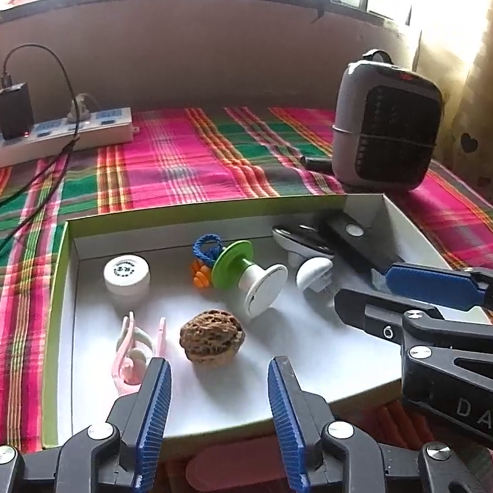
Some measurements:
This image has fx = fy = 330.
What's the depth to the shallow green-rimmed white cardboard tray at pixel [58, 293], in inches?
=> 6.3 inches
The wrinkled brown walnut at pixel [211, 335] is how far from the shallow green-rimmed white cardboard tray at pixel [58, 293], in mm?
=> 83 millimeters
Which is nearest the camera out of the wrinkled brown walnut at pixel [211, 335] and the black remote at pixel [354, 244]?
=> the wrinkled brown walnut
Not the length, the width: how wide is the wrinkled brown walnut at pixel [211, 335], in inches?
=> 1.2 inches
